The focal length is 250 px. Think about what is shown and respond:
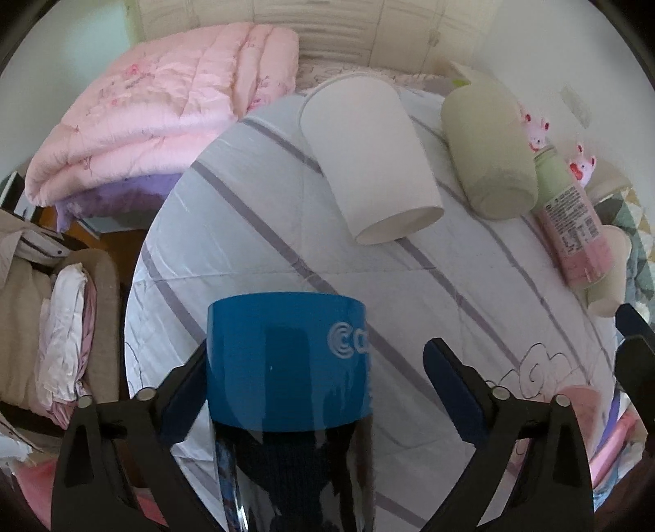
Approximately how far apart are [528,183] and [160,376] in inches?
10.42

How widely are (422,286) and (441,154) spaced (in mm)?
131

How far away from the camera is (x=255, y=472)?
55 millimetres

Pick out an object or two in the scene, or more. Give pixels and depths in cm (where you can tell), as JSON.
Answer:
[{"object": "white paper cup", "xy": [369, 160], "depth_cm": 11.2}, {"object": "chair", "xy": [104, 314]}, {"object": "folded pink duvet", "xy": [164, 111], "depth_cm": 42.6}, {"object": "pale green cup", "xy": [491, 152], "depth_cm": 13.4}]

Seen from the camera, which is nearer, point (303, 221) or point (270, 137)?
point (303, 221)

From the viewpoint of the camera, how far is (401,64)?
50.72 inches

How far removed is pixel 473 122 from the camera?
144 mm

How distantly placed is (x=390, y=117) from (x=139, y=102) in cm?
67.5

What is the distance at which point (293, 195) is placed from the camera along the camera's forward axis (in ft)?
0.517

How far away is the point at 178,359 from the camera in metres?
0.113

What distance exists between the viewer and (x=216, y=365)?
0.242 ft

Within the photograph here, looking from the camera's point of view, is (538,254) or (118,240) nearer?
(538,254)

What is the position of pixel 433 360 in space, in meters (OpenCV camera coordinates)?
(0.049, 0.040, 0.097)

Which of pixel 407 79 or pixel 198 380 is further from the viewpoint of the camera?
pixel 407 79

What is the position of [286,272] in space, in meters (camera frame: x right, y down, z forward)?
(-0.020, 0.002, 0.139)

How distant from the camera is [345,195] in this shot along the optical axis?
0.402ft

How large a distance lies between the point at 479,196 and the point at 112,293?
59.4cm

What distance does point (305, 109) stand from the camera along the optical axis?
12.6cm
